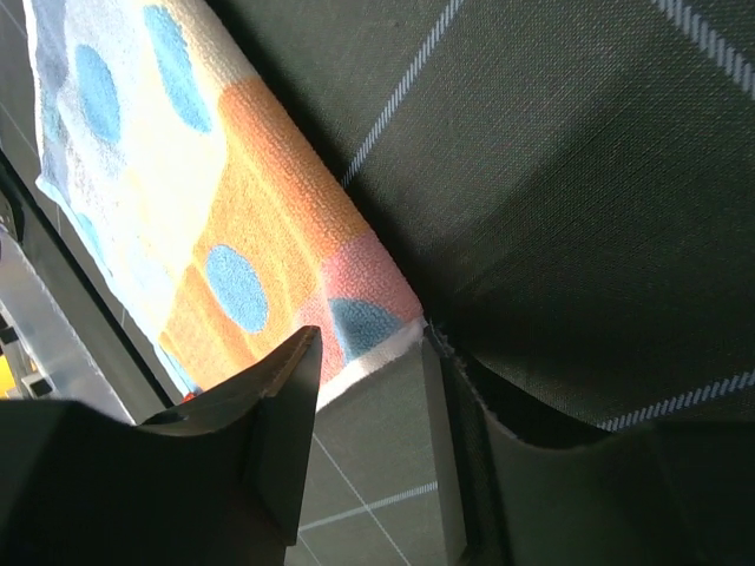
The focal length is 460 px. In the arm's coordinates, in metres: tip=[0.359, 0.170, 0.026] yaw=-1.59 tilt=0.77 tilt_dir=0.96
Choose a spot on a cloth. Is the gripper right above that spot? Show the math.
Cloth: at (214, 221)
Spot straight below the gripper: (375, 334)
Offset right in the picture ~ -0.094 m
Offset up in the picture ~ 0.016 m
Picture right, in the arm's axes = (cos(yaw), sin(yaw)) = (cos(-1.59), sin(-1.59)) = (-0.019, -1.000)
Picture up, in the arm's axes = (-sin(yaw), cos(yaw)) = (1.000, -0.019)
Move = offset right * picture right + offset up * picture up = -0.094 * (-0.019, -1.000) + 0.016 * (1.000, -0.019) = (0.018, 0.094) m
New position = tip + move = (0.359, 0.170) + (0.018, 0.094) = (0.377, 0.264) m
Length of the move = sqrt(0.018**2 + 0.094**2) = 0.096 m
Lined up (within 0.02 m)? 0.096 >= 0.02, so no
